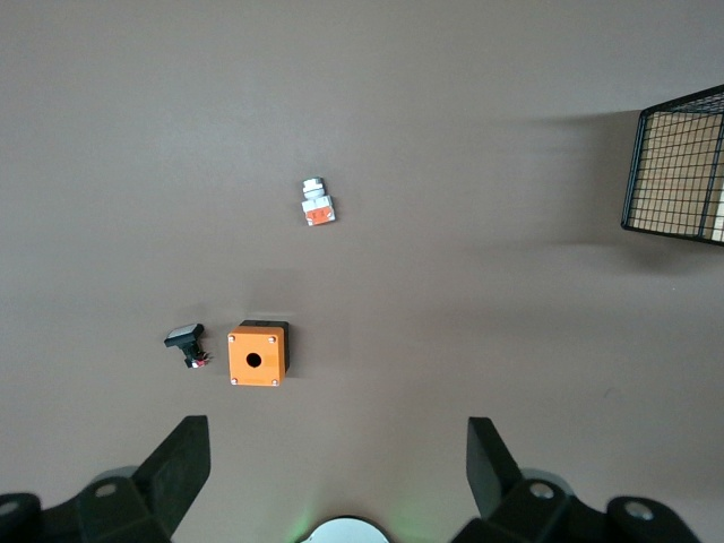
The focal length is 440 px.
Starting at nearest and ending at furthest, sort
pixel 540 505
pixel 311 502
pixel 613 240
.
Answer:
pixel 540 505 < pixel 613 240 < pixel 311 502

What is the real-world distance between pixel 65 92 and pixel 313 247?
1.360ft

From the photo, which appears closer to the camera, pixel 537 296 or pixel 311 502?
pixel 537 296

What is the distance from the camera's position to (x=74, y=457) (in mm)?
738

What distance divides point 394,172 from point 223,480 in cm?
57.2

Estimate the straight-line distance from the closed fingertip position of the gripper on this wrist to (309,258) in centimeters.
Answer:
49.2

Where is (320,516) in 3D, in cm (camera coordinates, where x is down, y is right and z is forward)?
(40.3, -7.5, 73.1)

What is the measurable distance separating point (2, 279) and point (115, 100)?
33.9 centimetres

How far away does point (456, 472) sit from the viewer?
698 millimetres

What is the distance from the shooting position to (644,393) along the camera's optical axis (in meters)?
0.65

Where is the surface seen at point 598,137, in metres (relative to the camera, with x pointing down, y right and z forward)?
(-0.186, 0.313, 0.584)

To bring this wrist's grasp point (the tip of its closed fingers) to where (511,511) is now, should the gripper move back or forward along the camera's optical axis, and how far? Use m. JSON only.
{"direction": "back", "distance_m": 0.068}

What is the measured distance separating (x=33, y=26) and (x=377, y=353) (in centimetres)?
66.5

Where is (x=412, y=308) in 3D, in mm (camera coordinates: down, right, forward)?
(47, 69, 648)

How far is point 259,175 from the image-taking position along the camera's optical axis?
62.3cm

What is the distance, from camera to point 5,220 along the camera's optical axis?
2.164 ft

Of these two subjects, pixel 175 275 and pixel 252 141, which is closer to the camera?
pixel 252 141

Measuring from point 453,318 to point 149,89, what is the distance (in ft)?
1.77

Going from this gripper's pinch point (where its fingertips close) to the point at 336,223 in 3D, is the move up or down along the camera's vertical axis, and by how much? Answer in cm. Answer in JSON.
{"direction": "up", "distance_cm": 13.8}

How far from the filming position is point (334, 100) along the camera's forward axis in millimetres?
596

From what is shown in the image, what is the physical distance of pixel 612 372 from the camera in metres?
0.65

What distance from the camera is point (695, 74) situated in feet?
1.84

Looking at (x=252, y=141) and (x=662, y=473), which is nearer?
(x=252, y=141)

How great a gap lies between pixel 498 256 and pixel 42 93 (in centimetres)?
68.9

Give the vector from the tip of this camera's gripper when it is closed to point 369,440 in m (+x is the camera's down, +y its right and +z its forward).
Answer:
(0.199, 0.016, 0.532)

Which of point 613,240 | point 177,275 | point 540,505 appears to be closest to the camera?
point 540,505

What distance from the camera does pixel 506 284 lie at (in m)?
0.63
